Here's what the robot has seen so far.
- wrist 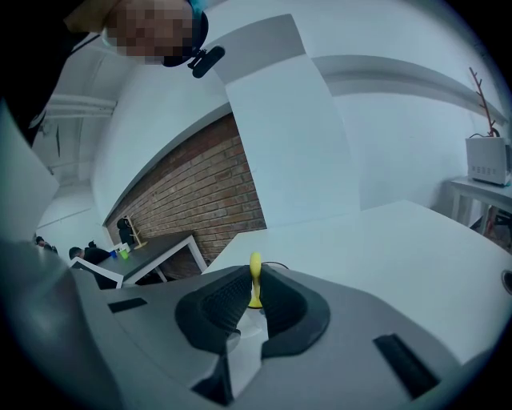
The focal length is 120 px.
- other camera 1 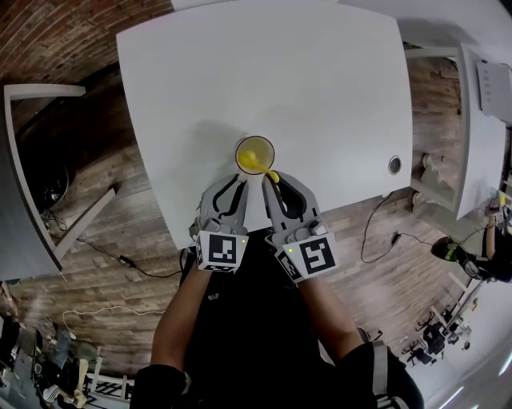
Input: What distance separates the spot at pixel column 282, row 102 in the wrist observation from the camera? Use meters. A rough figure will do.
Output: ~0.38 m
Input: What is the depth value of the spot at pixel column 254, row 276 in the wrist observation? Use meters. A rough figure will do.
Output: ~0.08 m
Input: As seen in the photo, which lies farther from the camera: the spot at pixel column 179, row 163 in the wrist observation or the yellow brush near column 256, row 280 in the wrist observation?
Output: the spot at pixel column 179, row 163 in the wrist observation
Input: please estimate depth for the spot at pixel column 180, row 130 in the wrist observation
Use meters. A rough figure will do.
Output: ~0.58 m
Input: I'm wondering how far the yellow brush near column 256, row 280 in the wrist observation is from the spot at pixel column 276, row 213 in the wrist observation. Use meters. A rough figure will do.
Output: ~0.43 m
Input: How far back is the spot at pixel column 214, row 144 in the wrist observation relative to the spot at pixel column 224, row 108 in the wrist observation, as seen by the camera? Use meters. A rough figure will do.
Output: ~0.17 m
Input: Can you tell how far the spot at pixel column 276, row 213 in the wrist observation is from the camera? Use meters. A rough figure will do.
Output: ~0.51 m
